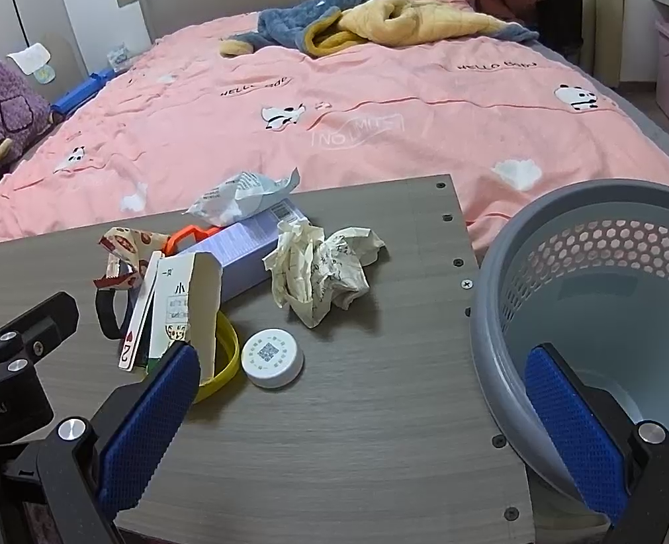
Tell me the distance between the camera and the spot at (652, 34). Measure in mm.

approximately 1360 mm

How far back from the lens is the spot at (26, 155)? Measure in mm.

approximately 1296 mm

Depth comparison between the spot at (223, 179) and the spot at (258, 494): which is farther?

the spot at (223, 179)

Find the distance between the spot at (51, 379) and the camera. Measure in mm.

approximately 279 mm

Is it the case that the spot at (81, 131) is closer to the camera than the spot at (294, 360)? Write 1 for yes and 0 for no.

0

